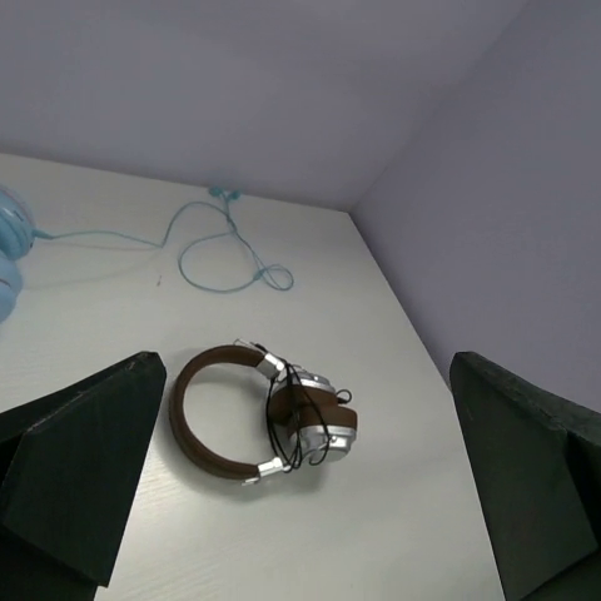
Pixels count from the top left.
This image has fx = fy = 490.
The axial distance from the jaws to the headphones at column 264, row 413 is 18.1 cm.
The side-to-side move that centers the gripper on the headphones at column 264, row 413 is 6.2 cm left.
